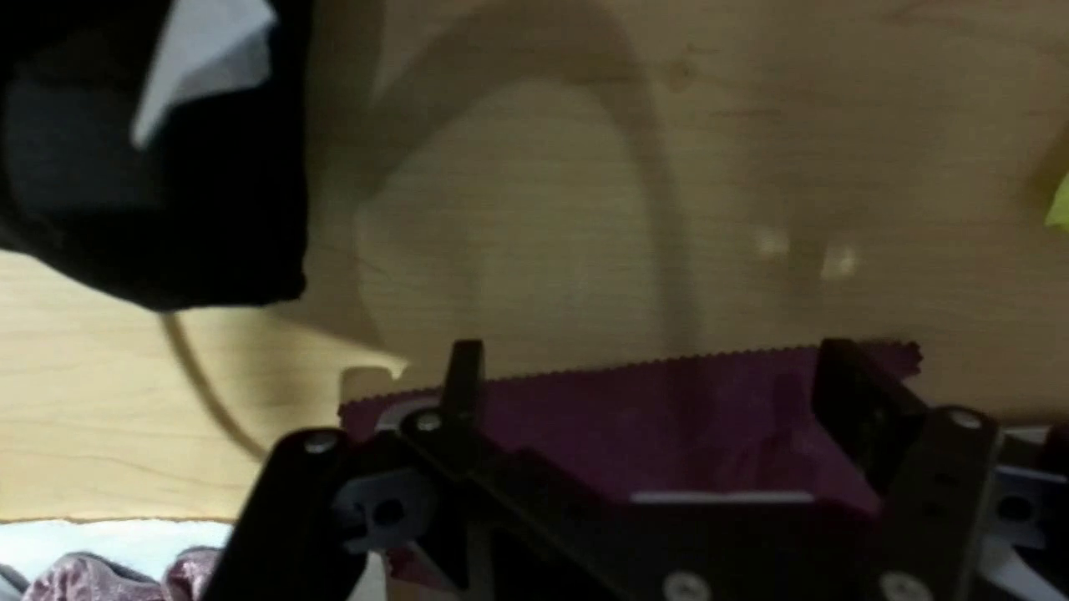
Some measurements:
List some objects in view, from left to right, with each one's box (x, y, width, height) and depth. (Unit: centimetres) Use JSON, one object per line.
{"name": "black fabric object", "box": [0, 0, 312, 311], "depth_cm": 11.2}
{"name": "white cloth", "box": [130, 0, 147, 149], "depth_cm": 9.9}
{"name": "maroon fabric cloth", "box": [340, 342, 582, 170], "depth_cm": 18.6}

